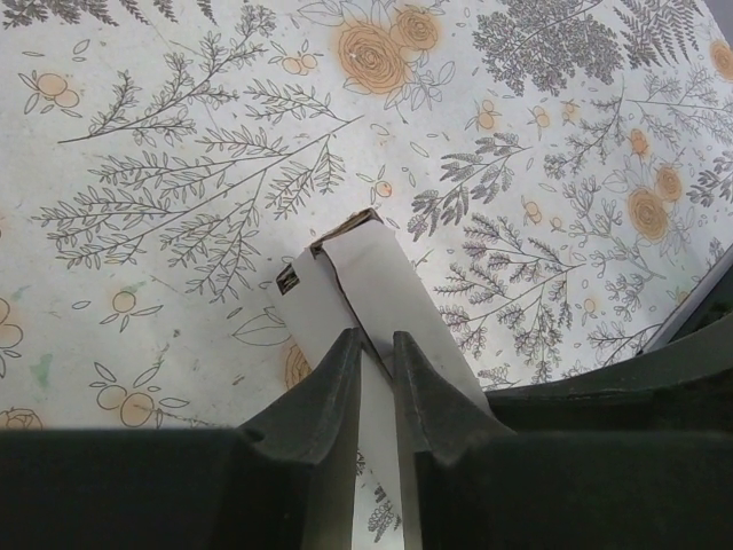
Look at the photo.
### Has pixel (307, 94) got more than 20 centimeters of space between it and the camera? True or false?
True.

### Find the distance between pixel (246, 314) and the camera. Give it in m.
0.216

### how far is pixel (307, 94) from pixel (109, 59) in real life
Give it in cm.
8.9

